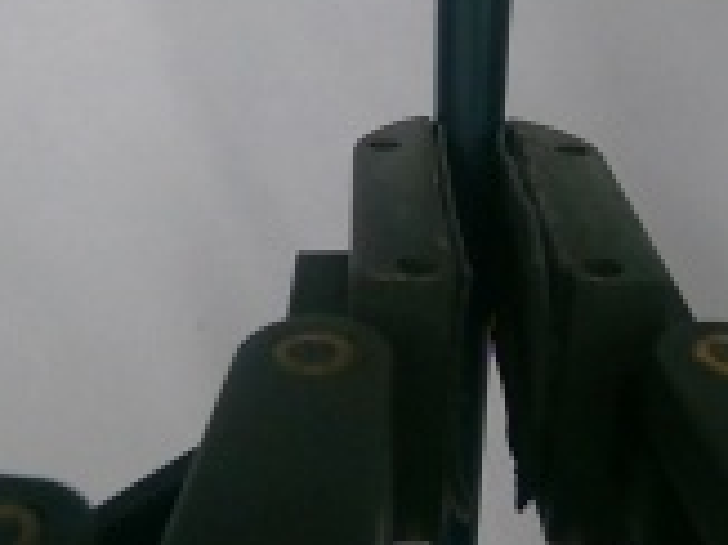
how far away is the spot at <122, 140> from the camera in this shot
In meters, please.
0.173 meters
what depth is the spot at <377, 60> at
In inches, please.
6.7 inches
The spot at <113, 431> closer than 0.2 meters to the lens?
yes
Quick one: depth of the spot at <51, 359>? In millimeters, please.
172 millimeters
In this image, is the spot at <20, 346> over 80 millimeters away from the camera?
yes
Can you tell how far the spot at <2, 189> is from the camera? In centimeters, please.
17.4 centimeters
